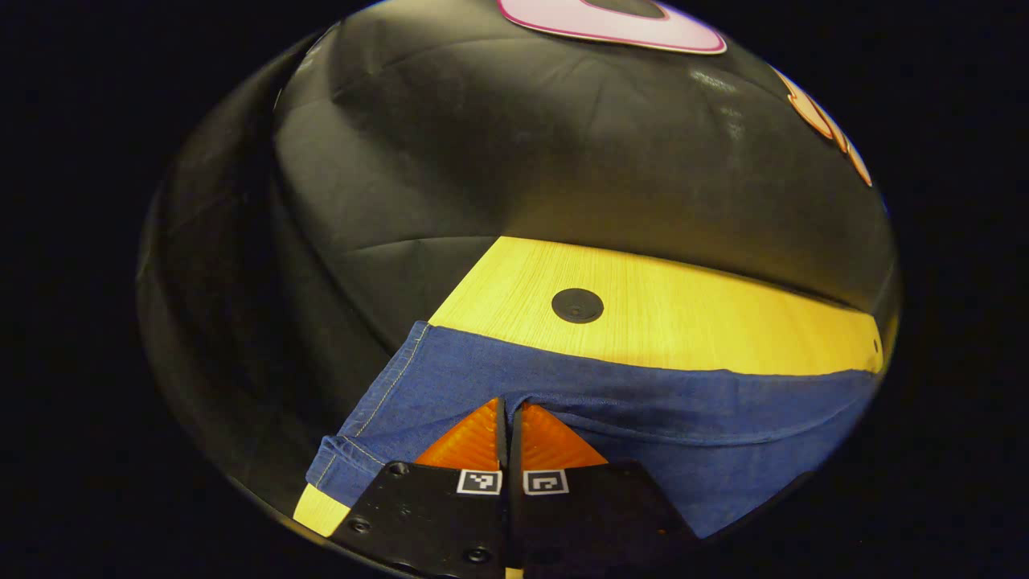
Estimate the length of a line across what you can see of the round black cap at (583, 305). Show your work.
Real size ≈ 5.3 cm
Opposite edges: (551, 305), (603, 305)
Size in pixels = 603 - 551 = 52 px
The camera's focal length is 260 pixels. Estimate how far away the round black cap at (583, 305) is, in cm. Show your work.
Distance from the camera = focal length * real size / size in pixels = 260 * 5.3 / 52 = 26.5 cm
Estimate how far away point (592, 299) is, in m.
0.259
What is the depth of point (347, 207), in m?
0.362
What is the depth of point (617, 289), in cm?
26.9
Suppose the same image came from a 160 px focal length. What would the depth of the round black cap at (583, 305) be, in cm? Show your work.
Distance from the camera = focal length * real size / size in pixels = 160 * 5.3 / 52 = 16.3 cm
